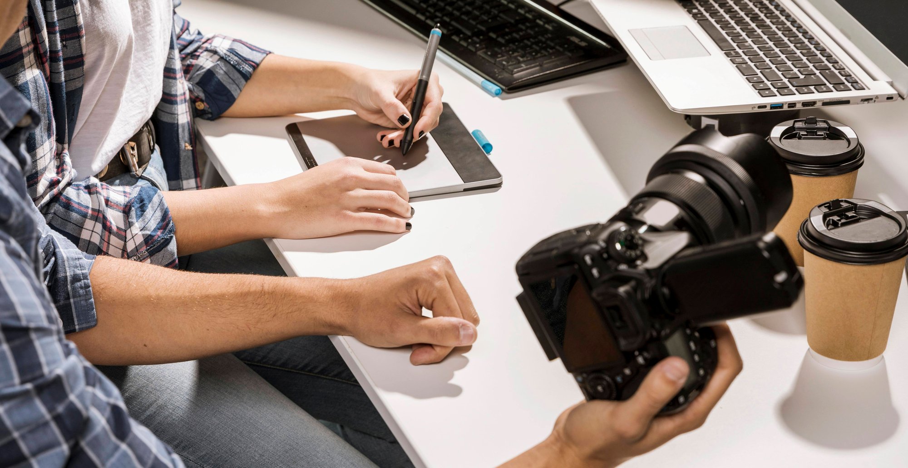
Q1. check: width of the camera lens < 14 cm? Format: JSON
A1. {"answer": true}

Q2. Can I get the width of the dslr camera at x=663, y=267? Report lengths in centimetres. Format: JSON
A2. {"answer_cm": 12.1}

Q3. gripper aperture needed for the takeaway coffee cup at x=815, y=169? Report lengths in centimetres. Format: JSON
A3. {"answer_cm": 7.8}

